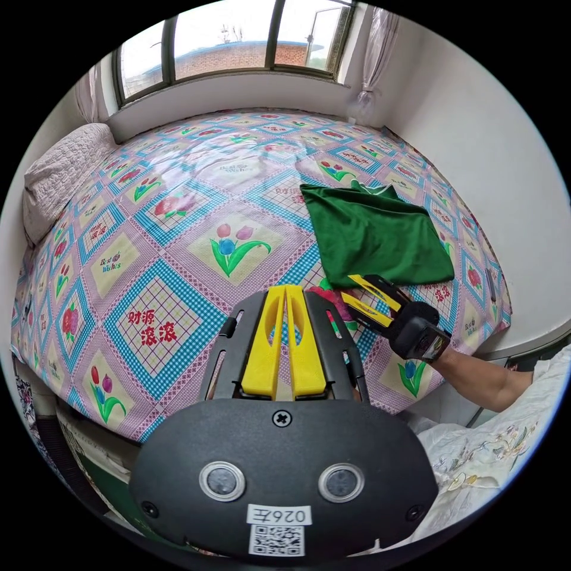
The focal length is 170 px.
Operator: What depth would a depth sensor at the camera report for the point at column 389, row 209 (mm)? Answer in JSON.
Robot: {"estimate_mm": 623}
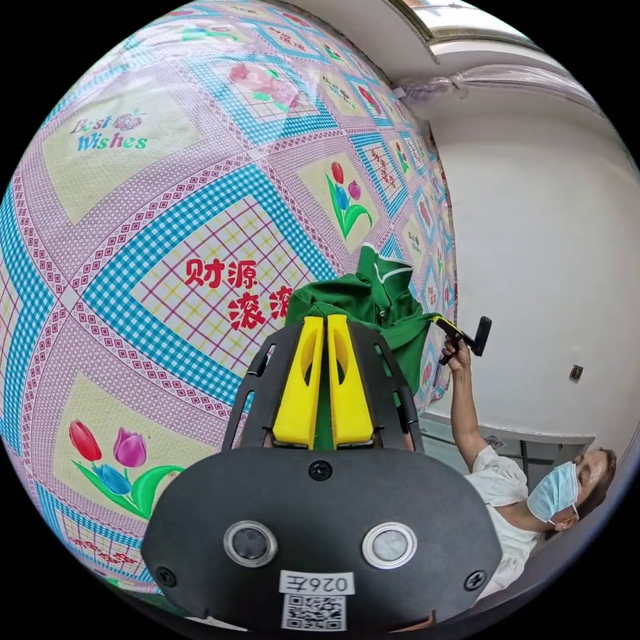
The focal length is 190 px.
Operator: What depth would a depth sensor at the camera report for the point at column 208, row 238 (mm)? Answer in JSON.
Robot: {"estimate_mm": 224}
